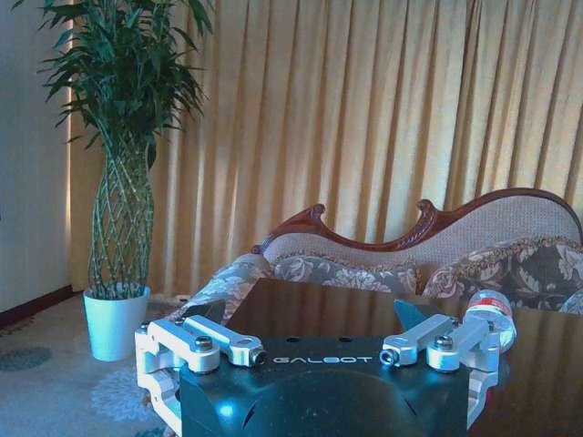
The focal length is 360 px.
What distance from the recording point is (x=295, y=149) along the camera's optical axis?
243.3 centimetres

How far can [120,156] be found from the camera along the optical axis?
1.806 m

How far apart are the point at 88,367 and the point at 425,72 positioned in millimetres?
2584

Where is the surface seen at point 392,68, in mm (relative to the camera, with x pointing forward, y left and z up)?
(2314, -637, 993)

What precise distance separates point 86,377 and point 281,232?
3.871 feet

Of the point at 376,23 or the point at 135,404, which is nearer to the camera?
the point at 135,404

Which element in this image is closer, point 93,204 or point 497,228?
point 497,228

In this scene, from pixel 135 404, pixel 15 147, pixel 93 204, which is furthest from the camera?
pixel 93 204

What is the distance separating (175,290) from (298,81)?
171.0cm

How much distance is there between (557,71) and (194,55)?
92.66 inches

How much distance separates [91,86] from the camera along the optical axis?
1652mm

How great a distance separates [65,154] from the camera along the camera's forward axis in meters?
2.502

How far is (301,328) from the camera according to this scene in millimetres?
564

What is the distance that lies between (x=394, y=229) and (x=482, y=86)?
107.8 cm

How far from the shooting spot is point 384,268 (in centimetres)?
174.2

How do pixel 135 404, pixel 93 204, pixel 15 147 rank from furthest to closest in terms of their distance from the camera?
pixel 93 204, pixel 15 147, pixel 135 404

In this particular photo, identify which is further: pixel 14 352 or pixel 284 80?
pixel 284 80

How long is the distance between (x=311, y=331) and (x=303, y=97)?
2091 mm

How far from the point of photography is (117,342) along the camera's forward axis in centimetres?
185.2

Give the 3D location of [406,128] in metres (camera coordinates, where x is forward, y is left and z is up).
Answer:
(2.345, -0.740, 0.610)

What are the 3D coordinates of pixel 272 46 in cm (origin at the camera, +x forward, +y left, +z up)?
(236.8, 13.8, 116.0)

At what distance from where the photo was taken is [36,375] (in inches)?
66.79

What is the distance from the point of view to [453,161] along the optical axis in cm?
233.4
